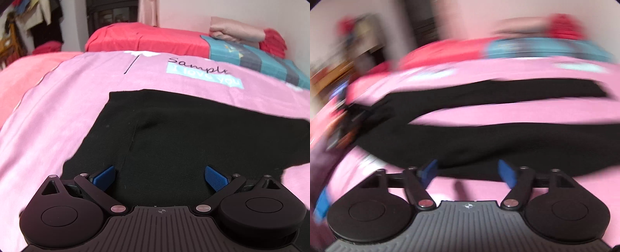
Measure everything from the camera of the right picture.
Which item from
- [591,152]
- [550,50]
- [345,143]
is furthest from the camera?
[550,50]

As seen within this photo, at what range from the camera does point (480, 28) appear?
134.7 centimetres

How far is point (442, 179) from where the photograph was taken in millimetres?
182

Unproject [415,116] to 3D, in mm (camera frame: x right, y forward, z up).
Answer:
(-135, 357, 23)

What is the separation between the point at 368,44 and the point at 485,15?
5.400ft

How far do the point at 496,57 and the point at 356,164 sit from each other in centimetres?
96.9

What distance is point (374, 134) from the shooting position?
29.5 cm

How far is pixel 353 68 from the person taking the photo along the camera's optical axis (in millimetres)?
1398

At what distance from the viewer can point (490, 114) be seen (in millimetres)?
285

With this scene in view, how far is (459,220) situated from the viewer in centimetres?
4.7

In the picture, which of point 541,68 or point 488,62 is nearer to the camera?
point 541,68

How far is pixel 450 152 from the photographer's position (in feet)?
0.658

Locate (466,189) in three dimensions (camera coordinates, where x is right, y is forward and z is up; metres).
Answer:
(-0.002, 0.165, -0.079)

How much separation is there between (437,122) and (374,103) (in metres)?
0.385

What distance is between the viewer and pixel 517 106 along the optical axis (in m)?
0.280

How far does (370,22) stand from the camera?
132.6 centimetres

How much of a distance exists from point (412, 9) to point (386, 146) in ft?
7.546

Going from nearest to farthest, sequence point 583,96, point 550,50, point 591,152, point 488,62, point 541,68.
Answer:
point 591,152
point 583,96
point 541,68
point 488,62
point 550,50

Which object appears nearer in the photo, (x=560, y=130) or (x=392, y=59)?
(x=560, y=130)

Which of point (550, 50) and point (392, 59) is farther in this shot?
point (392, 59)

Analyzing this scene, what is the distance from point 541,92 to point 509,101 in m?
0.079

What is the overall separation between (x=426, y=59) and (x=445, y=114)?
945 mm

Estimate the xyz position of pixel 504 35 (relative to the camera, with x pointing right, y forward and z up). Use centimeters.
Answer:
(31.5, 106.6, 79.2)
